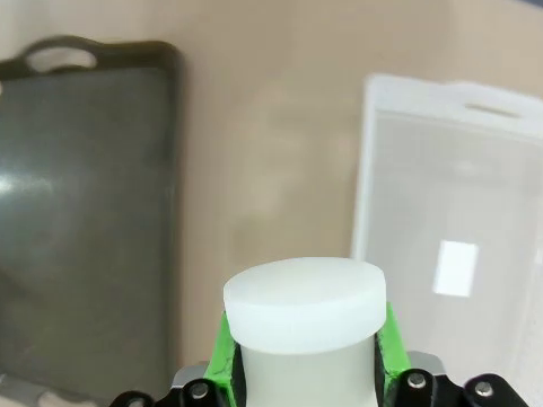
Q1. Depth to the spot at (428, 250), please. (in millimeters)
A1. 355mm

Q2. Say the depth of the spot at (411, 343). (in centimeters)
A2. 36.1cm

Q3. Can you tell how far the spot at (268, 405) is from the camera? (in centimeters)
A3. 11.8cm

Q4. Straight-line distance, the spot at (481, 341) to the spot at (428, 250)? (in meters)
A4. 0.114m

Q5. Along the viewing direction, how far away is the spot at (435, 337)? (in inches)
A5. 14.1in

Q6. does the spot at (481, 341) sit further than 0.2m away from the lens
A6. Yes

